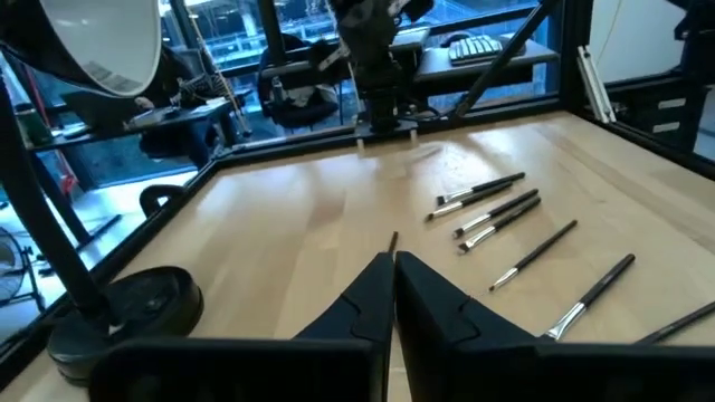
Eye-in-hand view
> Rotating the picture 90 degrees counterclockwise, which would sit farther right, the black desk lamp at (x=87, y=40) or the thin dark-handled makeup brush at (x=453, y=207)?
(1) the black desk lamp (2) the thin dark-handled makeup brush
(2) the thin dark-handled makeup brush
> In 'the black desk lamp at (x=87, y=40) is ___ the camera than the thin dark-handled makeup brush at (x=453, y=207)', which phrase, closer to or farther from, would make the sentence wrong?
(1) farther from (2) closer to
(1) farther from
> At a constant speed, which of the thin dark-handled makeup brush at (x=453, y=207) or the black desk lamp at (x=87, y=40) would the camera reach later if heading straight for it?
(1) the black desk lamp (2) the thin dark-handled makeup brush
(2) the thin dark-handled makeup brush
